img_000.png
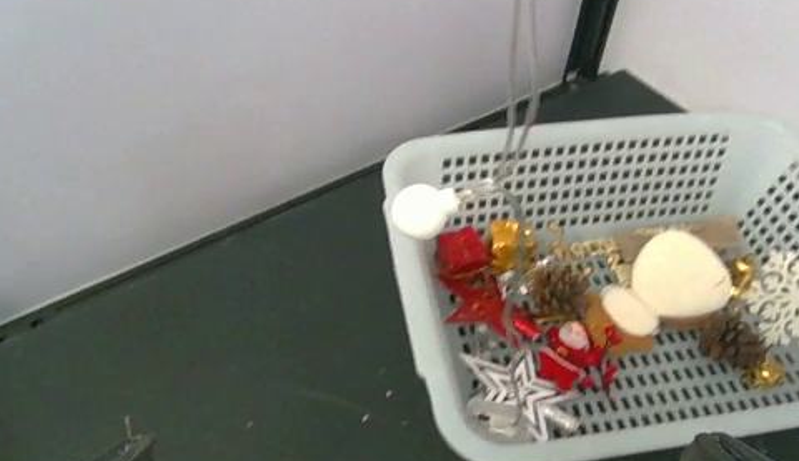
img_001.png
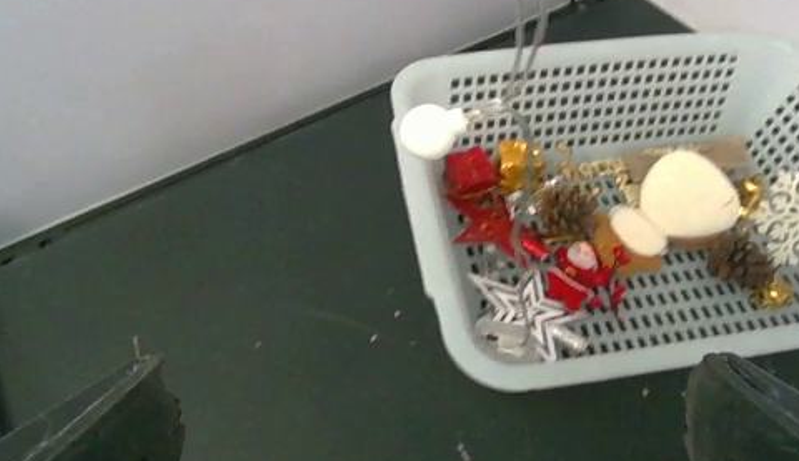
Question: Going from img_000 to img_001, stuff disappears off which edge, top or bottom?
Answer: top

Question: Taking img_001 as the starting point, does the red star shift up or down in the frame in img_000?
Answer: down

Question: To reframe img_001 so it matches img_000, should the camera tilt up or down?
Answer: up

